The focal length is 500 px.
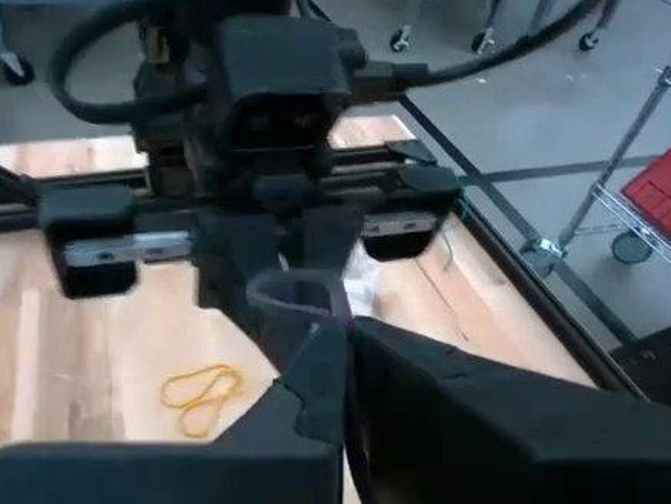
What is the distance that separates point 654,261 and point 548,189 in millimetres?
479

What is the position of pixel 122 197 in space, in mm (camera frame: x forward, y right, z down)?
(185, -82, -21)

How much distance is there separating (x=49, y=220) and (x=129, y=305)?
1.138 ft

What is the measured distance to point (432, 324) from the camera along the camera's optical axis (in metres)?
0.546

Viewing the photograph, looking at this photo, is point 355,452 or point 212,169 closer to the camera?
point 355,452

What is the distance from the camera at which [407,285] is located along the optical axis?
22.92 inches

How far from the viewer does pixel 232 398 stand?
0.441 meters

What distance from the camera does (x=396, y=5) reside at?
366.0 centimetres

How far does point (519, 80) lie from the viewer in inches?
117.93

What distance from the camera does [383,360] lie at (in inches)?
3.30

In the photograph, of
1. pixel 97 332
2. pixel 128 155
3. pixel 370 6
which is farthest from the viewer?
pixel 370 6

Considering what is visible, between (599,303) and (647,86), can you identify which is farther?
(647,86)

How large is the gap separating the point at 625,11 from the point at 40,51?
14.758 ft

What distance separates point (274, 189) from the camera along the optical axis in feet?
0.667

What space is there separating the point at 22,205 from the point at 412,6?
9.908ft

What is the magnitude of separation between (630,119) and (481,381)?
3.270 m

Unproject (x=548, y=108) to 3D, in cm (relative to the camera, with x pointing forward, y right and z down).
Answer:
(278.2, 115.1, -78.1)

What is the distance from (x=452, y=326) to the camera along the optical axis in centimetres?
54.9

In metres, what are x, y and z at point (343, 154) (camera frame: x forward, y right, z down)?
(0.729, 0.009, -0.142)

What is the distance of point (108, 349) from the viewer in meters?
0.454

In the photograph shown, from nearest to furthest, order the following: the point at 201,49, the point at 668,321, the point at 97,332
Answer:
the point at 201,49 → the point at 97,332 → the point at 668,321

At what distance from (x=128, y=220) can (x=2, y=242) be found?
1.480 feet

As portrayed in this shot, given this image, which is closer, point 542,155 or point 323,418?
point 323,418
